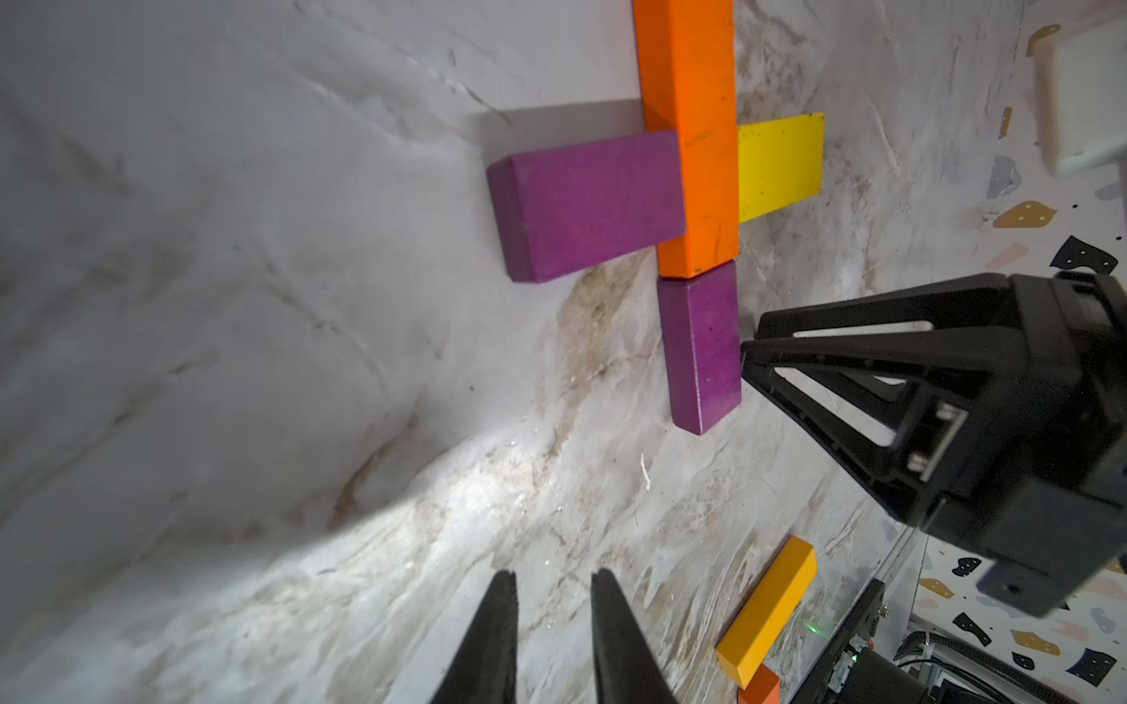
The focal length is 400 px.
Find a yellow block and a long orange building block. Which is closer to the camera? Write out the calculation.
Yellow block: pixel (772, 602), depth ≈ 24.2 cm
Long orange building block: pixel (687, 35), depth ≈ 11.2 cm
Compare the depths: 11.2 < 24.2
Answer: long orange building block
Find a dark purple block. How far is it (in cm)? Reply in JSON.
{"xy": [589, 203], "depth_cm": 10.3}
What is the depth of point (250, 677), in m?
0.094
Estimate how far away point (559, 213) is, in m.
0.099
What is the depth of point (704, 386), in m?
0.152
